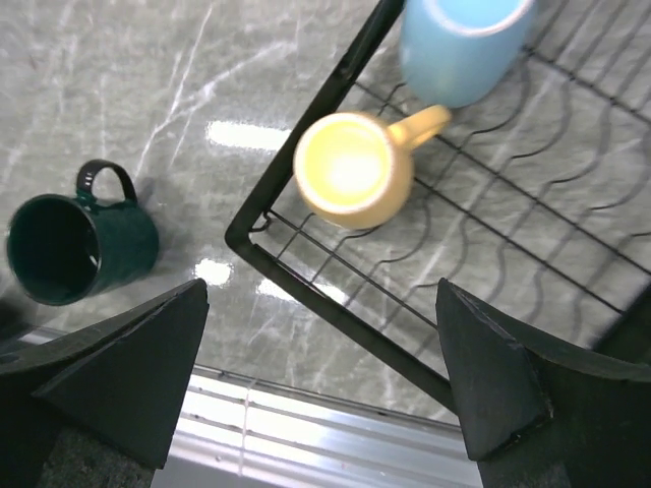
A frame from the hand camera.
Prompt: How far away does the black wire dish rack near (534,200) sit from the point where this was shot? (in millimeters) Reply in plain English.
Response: The black wire dish rack near (534,200) lies at roughly 326 millimeters from the camera.

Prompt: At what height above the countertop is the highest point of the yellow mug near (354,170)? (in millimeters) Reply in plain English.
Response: The top of the yellow mug near (354,170) is 131 millimeters above the countertop.

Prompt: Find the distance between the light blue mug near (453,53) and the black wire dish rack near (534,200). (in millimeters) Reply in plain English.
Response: Going straight from the light blue mug near (453,53) to the black wire dish rack near (534,200) covers 159 millimeters.

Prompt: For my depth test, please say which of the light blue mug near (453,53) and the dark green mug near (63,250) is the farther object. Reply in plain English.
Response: Comparing how far the light blue mug near (453,53) and the dark green mug near (63,250) are from the camera, the farther is the dark green mug.

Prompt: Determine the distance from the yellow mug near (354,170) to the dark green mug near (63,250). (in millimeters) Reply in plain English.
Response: Going straight from the yellow mug near (354,170) to the dark green mug near (63,250) covers 295 millimeters.

